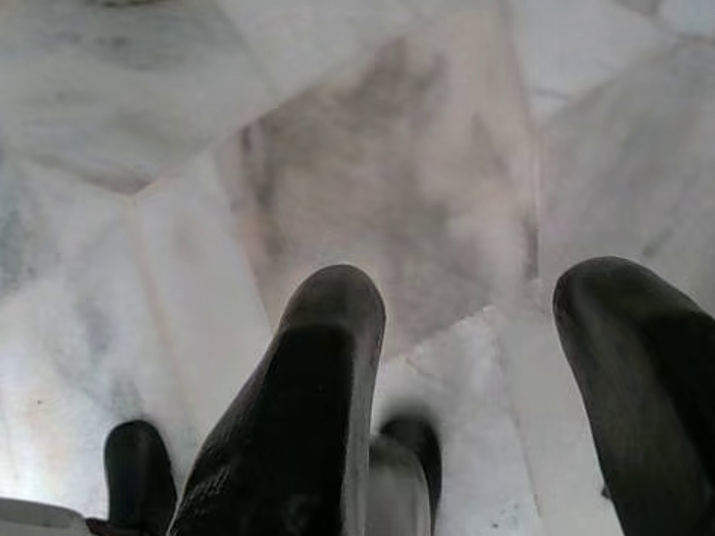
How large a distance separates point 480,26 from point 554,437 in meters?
0.418

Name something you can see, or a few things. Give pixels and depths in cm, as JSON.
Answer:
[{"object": "marble floor", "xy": [375, 172], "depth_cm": 61.9}]

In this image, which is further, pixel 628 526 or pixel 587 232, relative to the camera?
pixel 587 232

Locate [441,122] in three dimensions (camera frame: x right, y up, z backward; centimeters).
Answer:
(8.6, 14.8, -61.3)

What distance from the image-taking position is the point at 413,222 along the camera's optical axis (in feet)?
2.008

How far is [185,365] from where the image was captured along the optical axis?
0.632 meters

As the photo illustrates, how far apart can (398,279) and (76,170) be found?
0.364 m

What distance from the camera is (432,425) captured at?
1.965 ft

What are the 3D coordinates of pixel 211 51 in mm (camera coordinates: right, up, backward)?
(-153, 228, -644)

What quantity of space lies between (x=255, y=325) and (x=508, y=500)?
1.002 feet

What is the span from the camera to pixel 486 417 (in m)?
0.594

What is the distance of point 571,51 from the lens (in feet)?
1.976

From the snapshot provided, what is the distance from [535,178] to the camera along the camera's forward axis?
60.1cm

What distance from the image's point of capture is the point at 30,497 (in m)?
0.648

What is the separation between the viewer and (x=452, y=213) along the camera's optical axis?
608mm

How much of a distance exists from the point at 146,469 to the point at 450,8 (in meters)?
0.557
